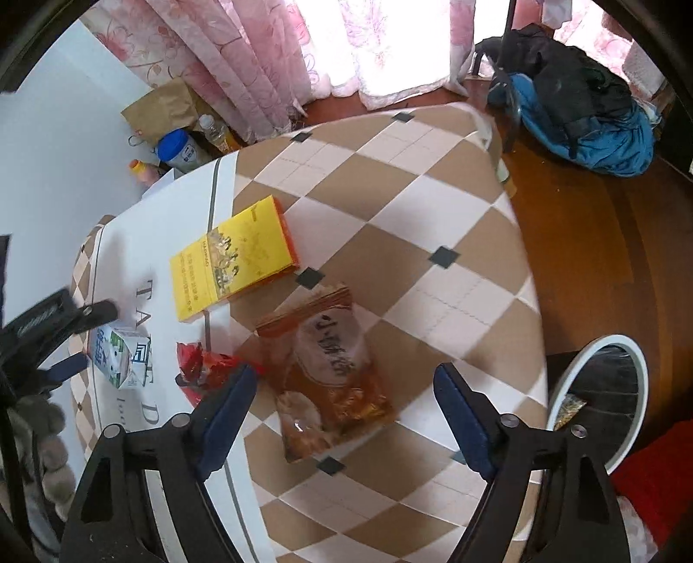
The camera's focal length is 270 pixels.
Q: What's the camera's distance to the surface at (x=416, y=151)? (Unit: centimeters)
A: 16.3
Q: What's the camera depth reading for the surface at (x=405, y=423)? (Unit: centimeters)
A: 13.4
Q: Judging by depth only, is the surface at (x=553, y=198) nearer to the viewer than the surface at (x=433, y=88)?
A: Yes
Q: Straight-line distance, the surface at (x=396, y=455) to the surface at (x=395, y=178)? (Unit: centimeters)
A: 17.1
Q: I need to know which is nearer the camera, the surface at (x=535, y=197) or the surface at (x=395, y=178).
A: surface at (x=395, y=178)
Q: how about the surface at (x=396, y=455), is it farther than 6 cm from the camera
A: Yes
